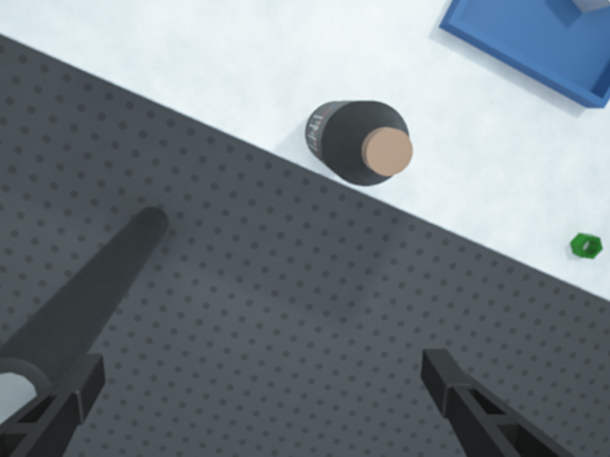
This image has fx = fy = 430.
(1) how much do we shift the wrist sideways to center the fingers on the bottle
(Unit: centimetres)
Solution: Right: 6.6cm.
(2) How far should the hand move laterally to line up with the spot at pixel [197, 14]? (Unit: centimetres)
Solution: Left: 6.2cm.
(3) find the forward offset of the bottle from the fingertips along the gripper's pointing direction
(Unit: centimetres)
Solution: 19.0cm.
(4) 20cm forward along the gripper axis — would that still leave it short of the spot at pixel [517, 94]?
Solution: Yes.
